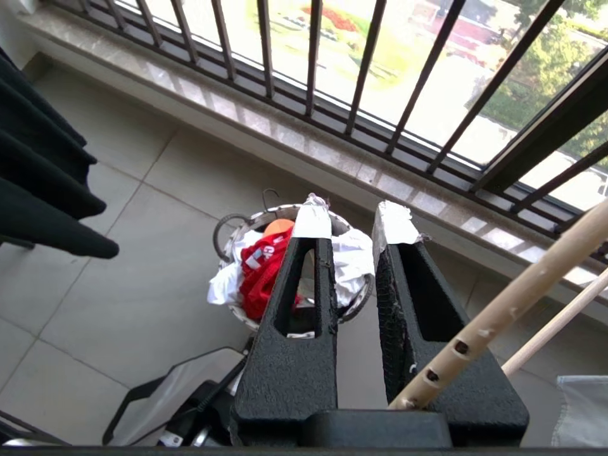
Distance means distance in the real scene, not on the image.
How far do you reckon the spot at pixel column 166, row 72 is from the spot at pixel column 600, row 131? Round it.
1.1 metres
For this image, determine the depth of the spot at pixel column 118, row 280. Round it.
1.4 metres
Looking at this photo, is the spot at pixel column 600, row 131 or the spot at pixel column 418, row 161 farther from where the picture was taken?
the spot at pixel column 418, row 161
Tell me the distance between the spot at pixel column 118, row 280 and the spot at pixel column 146, row 342. Round it.
0.2 metres
Camera distance of the spot at pixel column 146, row 342? Round it.
1.3 metres
Measure the spot at pixel column 173, row 308 to the spot at pixel column 357, row 383, straight line. Round it.
0.6 metres
Find the distance between the spot at pixel column 173, row 308 and the camera. Round it.
1.4 metres
Tell me how far into the scene the spot at pixel column 357, row 383 sits, measured from the camera. Round it.
1.3 metres
